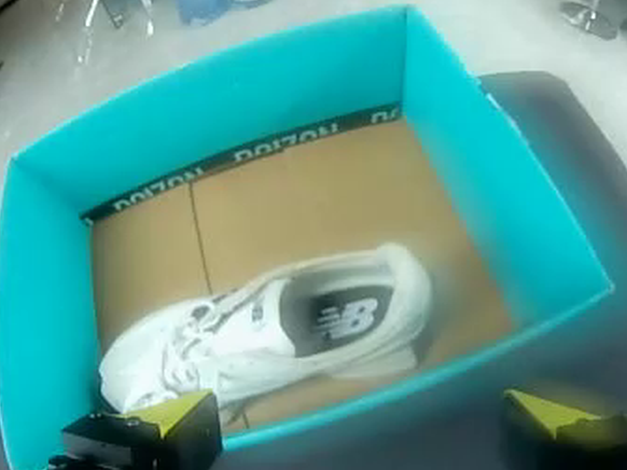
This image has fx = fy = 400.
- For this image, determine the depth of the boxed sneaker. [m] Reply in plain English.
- Maybe 0.228 m.
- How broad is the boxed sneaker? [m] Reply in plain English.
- Maybe 0.073 m.
